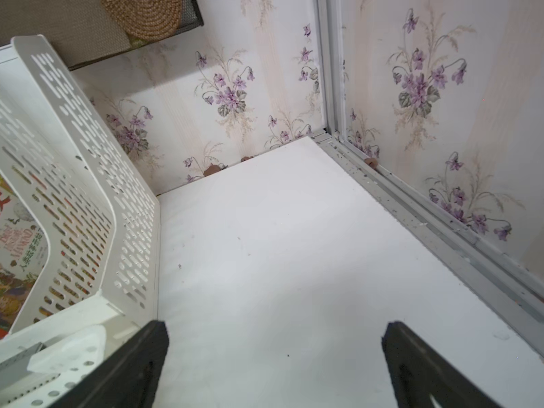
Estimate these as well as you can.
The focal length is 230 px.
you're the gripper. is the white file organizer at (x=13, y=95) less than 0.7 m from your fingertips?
Yes
